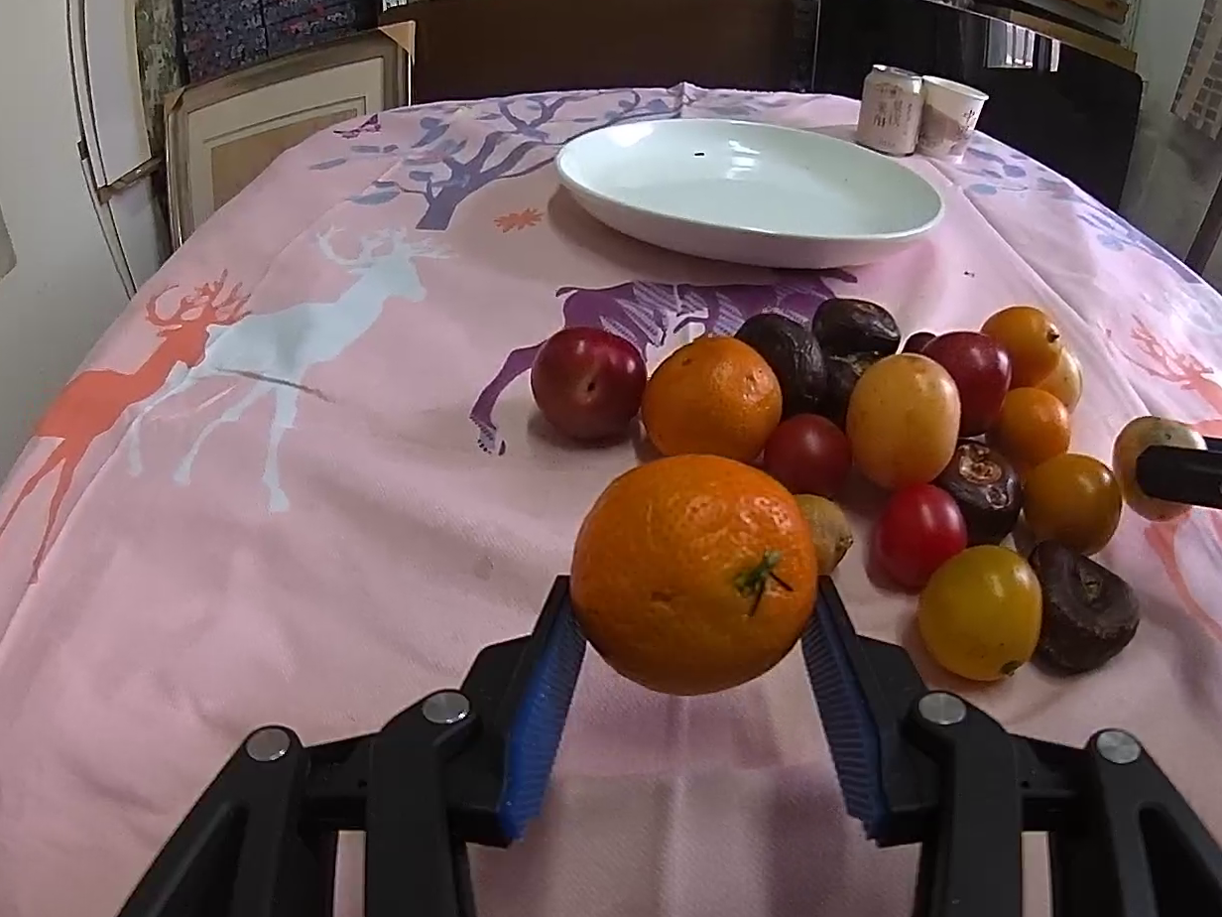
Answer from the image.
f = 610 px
Does this frame include the orange mandarin? Write 1 for yes and 0 for no. Answer: 1
Locate an empty white plate and estimate the distance from the camera (meters). Answer: (751,196), 0.40 metres
